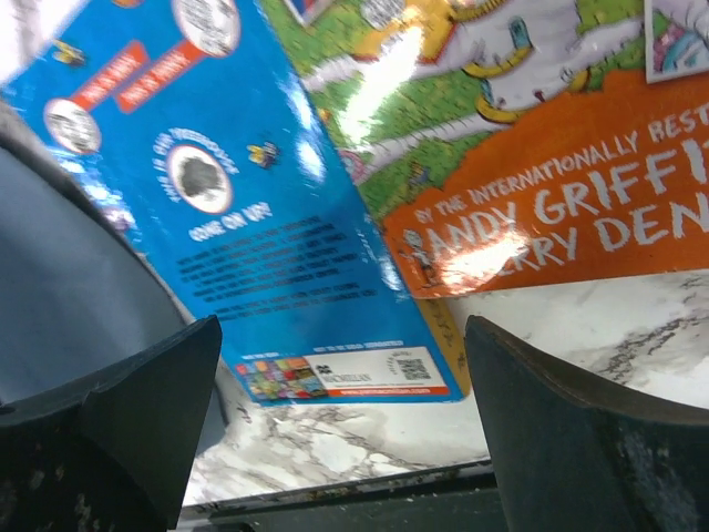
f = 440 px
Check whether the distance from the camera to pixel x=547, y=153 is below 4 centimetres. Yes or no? No.
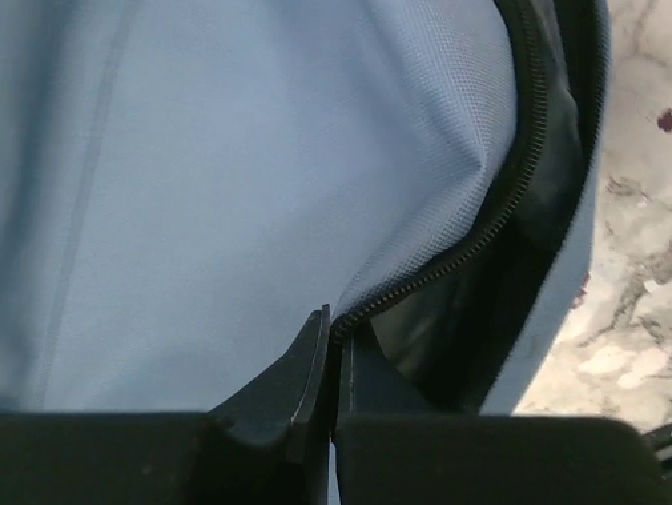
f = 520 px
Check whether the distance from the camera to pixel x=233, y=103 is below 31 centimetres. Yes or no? Yes.
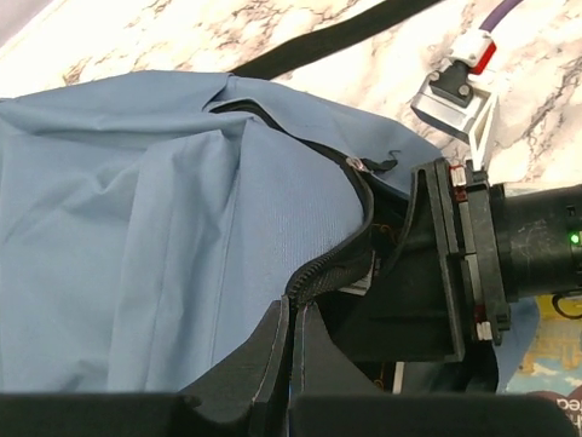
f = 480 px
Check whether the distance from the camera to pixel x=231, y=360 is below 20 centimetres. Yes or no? Yes.
